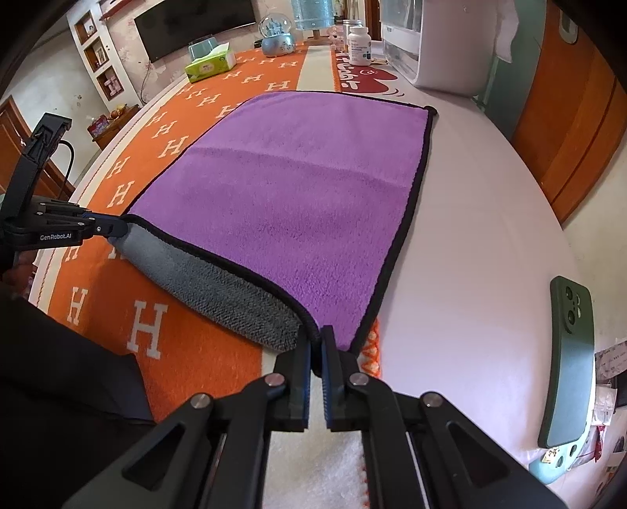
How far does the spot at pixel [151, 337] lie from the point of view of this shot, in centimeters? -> 15.8 cm
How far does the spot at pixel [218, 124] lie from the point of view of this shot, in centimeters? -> 28.7 cm
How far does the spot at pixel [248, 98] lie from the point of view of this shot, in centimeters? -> 33.4 cm
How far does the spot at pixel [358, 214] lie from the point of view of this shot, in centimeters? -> 18.4 cm
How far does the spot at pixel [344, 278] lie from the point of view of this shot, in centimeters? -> 15.9 cm
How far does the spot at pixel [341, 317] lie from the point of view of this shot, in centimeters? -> 14.6 cm
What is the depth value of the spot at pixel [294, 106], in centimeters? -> 28.1 cm
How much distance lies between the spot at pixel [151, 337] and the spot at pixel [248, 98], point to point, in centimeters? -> 39.9 cm
